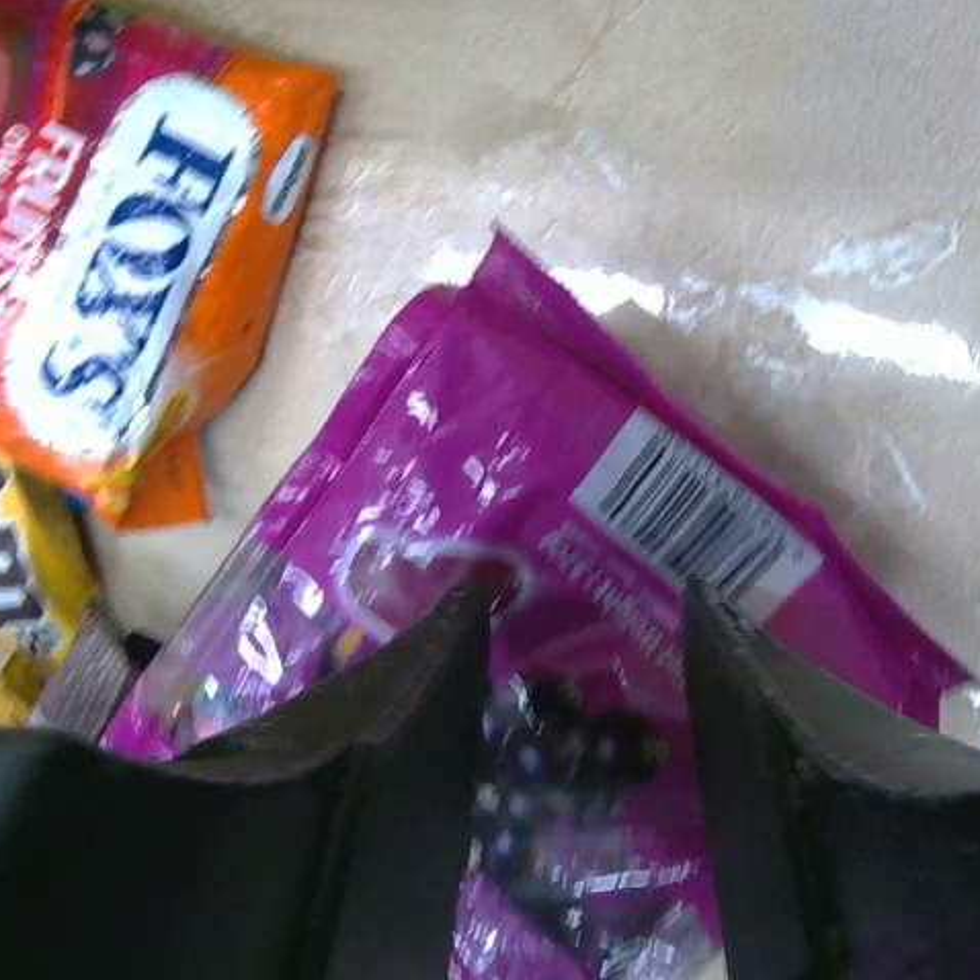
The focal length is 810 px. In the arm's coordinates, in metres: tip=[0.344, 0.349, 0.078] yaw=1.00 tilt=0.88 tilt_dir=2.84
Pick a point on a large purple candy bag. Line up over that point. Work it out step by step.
Large purple candy bag: pixel (499, 447)
Where the gripper would land: (582, 597)
Gap right in the picture ~ -0.012 m
Gap up in the picture ~ 0.028 m
Picture right, in the arm's axes = (cos(yaw), sin(yaw)) = (cos(1.00), sin(1.00)) = (0.540, 0.841)
Picture up, in the arm's axes = (-sin(yaw), cos(yaw)) = (-0.841, 0.540)
Move = gap right * picture right + gap up * picture up = -0.012 * (0.540, 0.841) + 0.028 * (-0.841, 0.540) = (-0.030, 0.005) m
Goal = tip + move = (0.344, 0.349) + (-0.030, 0.005) = (0.314, 0.354) m
Length of the move = sqrt((-0.030)**2 + 0.005**2) = 0.030 m
Already lined up (within 0.02 m)? 0.030 >= 0.02, so no
